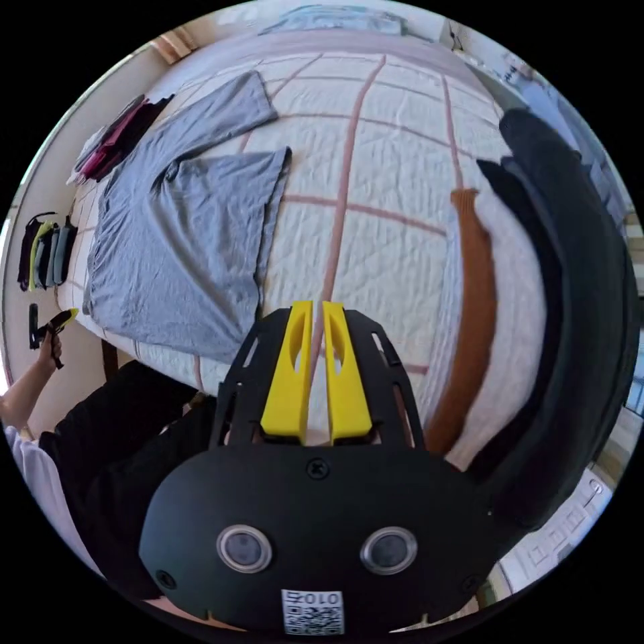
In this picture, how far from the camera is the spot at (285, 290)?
about 0.230 meters
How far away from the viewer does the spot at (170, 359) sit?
about 0.260 meters
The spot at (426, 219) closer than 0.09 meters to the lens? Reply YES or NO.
NO
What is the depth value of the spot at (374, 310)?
about 0.226 meters
